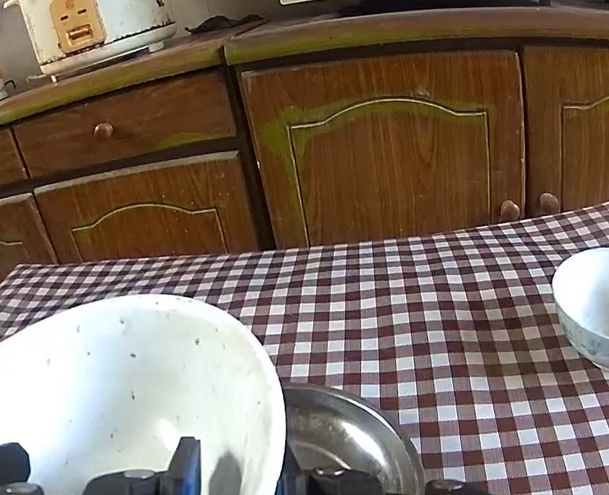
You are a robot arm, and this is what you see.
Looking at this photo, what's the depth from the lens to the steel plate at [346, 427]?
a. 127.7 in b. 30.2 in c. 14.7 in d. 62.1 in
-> c.
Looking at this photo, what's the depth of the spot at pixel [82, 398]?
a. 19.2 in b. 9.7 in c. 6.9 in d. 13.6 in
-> c.
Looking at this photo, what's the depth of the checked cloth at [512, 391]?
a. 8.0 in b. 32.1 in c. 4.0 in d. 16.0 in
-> d.
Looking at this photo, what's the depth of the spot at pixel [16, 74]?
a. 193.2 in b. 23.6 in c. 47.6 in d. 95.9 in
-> c.
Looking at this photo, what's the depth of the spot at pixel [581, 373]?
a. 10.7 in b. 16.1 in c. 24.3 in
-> b.
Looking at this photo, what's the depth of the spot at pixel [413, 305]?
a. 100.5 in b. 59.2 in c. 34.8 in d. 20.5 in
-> d.
